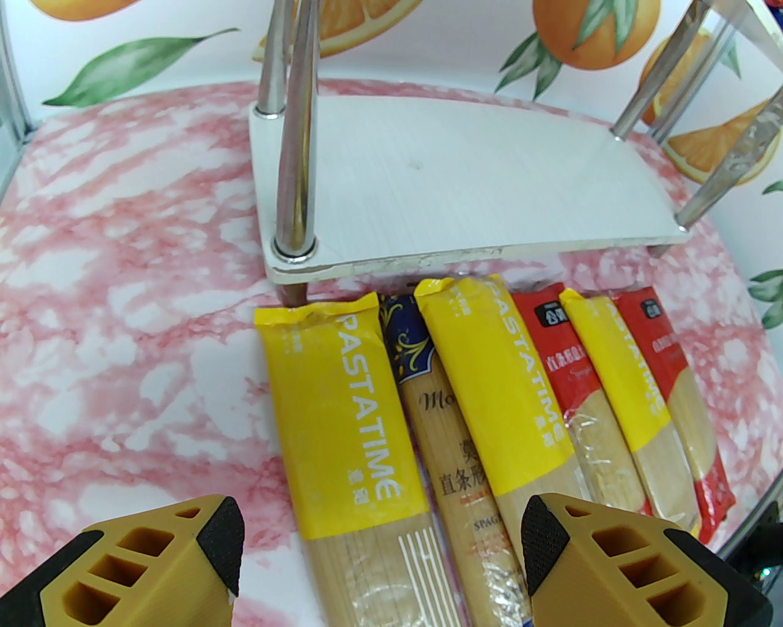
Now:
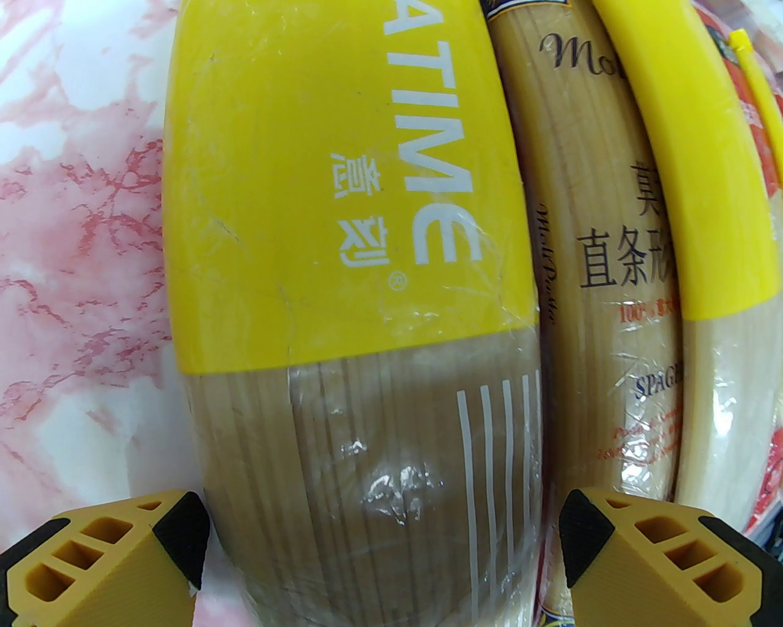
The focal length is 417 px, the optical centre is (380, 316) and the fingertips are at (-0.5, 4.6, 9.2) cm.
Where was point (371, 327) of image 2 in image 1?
[366, 520]
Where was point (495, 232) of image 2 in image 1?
[404, 484]
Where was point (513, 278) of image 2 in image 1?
[414, 497]
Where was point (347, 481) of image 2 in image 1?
[366, 566]
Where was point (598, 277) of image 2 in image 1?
[449, 490]
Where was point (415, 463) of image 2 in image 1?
[387, 560]
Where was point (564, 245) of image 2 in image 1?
[435, 481]
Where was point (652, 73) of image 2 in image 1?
[466, 402]
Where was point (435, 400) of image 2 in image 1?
[391, 540]
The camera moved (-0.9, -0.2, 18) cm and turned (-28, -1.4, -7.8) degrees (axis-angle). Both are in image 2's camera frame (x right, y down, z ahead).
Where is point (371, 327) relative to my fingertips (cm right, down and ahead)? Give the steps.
Same point in image 1: (366, 520)
Lens distortion: too large to triangulate
Estimated depth ≈ 7.6 cm
Right of the camera = (x − centre x) × depth ÷ focal length = (371 − 380) × 7.6 ÷ 417 = -0.2 cm
Down from the camera = (y − centre y) × depth ÷ focal length = (327 − 316) × 7.6 ÷ 417 = 0.2 cm
Offset = (right, down, depth) − fingertips = (-0.2, 0.2, 7.6) − (-0.5, 4.6, 9.2) = (0.3, -4.4, -1.6) cm
Between the fingers? no
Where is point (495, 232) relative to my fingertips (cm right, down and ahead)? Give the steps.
Same point in image 1: (404, 484)
Lens distortion: small
With the camera's turn undone = (404, 484) rotated by (28, 1.4, 7.8) degrees = (404, 275)
Shift in x = 404 − 495 = -91 px
Pixels from centre = 404 − 380 = 24 px
Depth = (focal length × move right − pixels from centre × move ahead) ÷ shift = (417 × (-0.9) − 24 × 18) ÷ (-91) = (-375.3 − 432) ÷ (-91) = -807.3 ÷ (-91) = 8.9 cm
Right of the camera ≈ 2.6 cm
Down from the camera ≈ -1.8 cm
Offset = (right, down, depth) − fingertips = (2.6, -1.8, 8.9) − (-0.5, 4.6, 9.2) = (3.1, -6.4, -0.3) cm
Between the fingers? no
